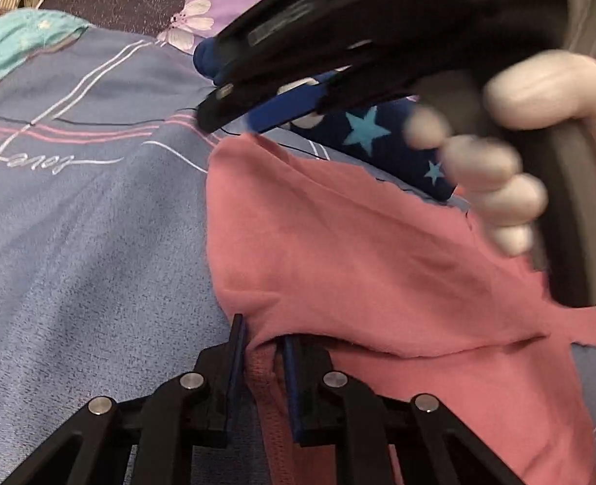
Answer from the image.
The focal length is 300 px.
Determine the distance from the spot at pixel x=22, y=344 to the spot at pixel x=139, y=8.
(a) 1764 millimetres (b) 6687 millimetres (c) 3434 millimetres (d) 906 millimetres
(d)
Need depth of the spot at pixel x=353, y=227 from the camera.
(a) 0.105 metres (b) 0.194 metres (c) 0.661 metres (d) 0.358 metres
(b)
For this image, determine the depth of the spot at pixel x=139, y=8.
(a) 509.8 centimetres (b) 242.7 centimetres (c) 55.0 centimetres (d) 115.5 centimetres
(c)
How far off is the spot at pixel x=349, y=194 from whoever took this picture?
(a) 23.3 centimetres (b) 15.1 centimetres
(a)
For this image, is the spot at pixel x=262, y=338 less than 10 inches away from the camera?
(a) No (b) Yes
(b)
